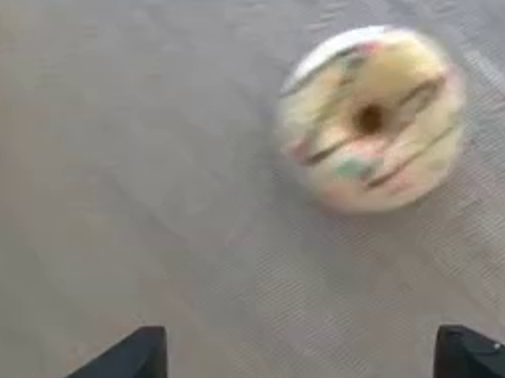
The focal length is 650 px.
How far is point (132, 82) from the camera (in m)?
0.199
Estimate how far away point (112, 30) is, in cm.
20.1
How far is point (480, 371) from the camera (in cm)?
8.9
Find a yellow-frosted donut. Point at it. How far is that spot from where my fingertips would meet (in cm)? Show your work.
Where the fingertips would meet: at (314, 364), depth ≈ 10.9 cm
Yellow-frosted donut: at (372, 92), depth ≈ 17.1 cm
Ahead = object depth - fingertip depth = 17.1 - 10.9 = 6.2 cm
Right of the fingertips ≈ 2.1 cm
Down from the fingertips ≈ -6.1 cm
Straight-line distance = sqrt(ahead^2 + right^2 + down^2) = sqrt(6.2^2 + 2.1^2 + (-6.1)^2) = 8.9 cm
